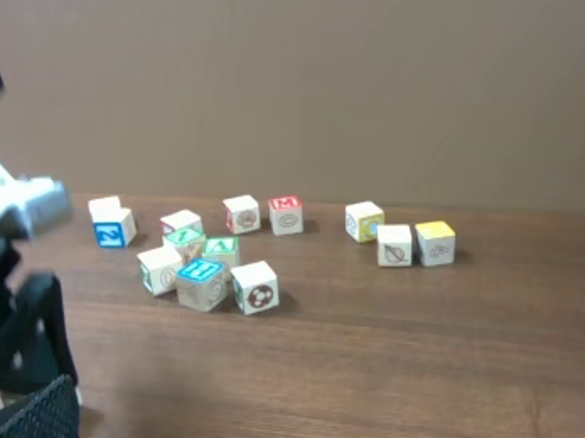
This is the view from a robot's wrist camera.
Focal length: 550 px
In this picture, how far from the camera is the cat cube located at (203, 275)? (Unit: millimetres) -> ~447 mm
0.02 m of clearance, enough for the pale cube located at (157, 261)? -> Nope
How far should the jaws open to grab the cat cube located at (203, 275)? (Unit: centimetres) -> ~4.1 cm
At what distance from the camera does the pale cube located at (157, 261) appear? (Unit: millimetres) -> ~468 mm
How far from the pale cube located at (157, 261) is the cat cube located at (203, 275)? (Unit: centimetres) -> ~5.0 cm
